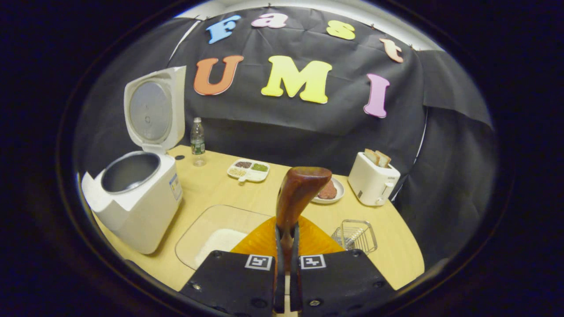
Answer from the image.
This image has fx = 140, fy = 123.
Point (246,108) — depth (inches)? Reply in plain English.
The range from the camera to point (246,108) is 27.4 inches.
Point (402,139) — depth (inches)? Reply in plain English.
The range from the camera to point (402,139) is 27.1 inches.
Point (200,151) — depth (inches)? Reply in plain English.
The range from the camera to point (200,151) is 20.0 inches.
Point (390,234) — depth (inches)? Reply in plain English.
The range from the camera to point (390,234) is 11.4 inches.
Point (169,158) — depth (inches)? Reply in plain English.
The range from the camera to point (169,158) is 10.7 inches.
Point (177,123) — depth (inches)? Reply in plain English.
The range from the camera to point (177,123) is 9.2 inches.
